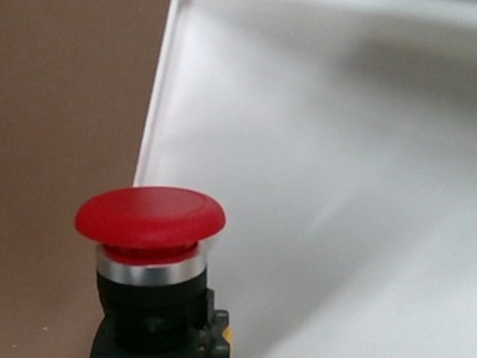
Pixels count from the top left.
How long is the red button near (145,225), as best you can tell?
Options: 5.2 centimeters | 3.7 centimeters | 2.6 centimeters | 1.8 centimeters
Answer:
3.7 centimeters
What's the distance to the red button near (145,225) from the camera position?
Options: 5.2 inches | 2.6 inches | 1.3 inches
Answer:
5.2 inches
